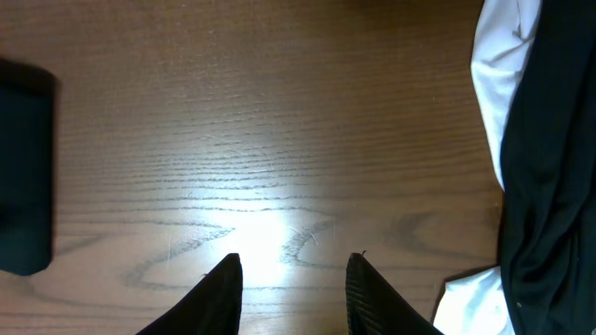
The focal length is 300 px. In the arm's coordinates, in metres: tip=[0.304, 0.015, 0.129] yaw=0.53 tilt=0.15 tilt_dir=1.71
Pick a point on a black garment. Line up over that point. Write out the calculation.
Black garment: pixel (547, 255)
Going straight down, the gripper lands at: (285, 158)
Gap right in the image: about 0.212 m
Gap up in the image: about -0.078 m
Image right, in the arm's axes = (cos(yaw), sin(yaw)) = (cos(0.53), sin(0.53)) = (0.863, 0.506)
Image up, in the arm's axes = (-sin(yaw), cos(yaw)) = (-0.506, 0.863)
Move = gap right * image right + gap up * image up = 0.212 * (0.863, 0.506) + (-0.078) * (-0.506, 0.863) = (0.222, 0.040) m
New position = tip + move = (0.304, 0.015) + (0.222, 0.040) = (0.526, 0.055) m
Length of the move = sqrt(0.222^2 + 0.040^2) = 0.226 m
Lined up before the move (within 0.02 m)? 0.226 >= 0.02, so no
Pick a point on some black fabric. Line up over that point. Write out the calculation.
Black fabric: pixel (28, 84)
Going straight down, the gripper lands at: (285, 158)
Gap right in the image: about -0.177 m
Gap up in the image: about 0.055 m
Image right, in the arm's axes = (cos(yaw), sin(yaw)) = (cos(0.53), sin(0.53)) = (0.863, 0.506)
Image up, in the arm's axes = (-sin(yaw), cos(yaw)) = (-0.506, 0.863)
Move = gap right * image right + gap up * image up = -0.177 * (0.863, 0.506) + 0.055 * (-0.506, 0.863) = (-0.181, -0.042) m
New position = tip + move = (0.304, 0.015) + (-0.181, -0.042) = (0.123, -0.027) m
Length of the move = sqrt((-0.181)^2 + (-0.042)^2) = 0.186 m
Lined up before the move (within 0.02 m)? 0.186 >= 0.02, so no
